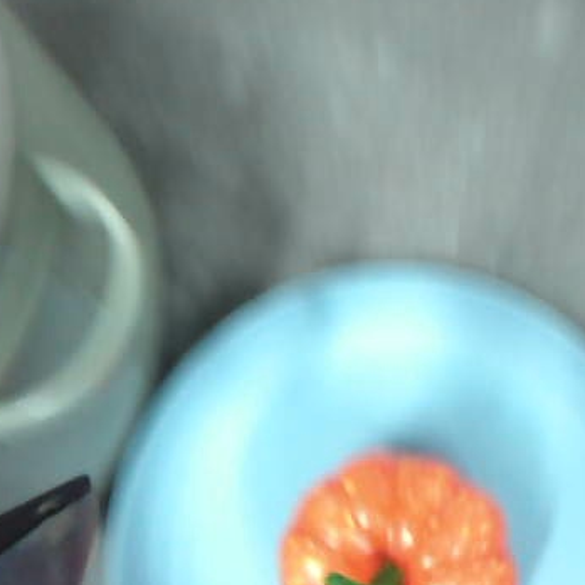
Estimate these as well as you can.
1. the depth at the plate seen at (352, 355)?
~30.7 cm
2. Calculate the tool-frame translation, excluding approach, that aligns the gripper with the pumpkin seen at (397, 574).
1.0 cm right; 7.3 cm down
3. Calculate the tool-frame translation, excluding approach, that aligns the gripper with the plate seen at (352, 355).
0.5 cm left; 4.1 cm down
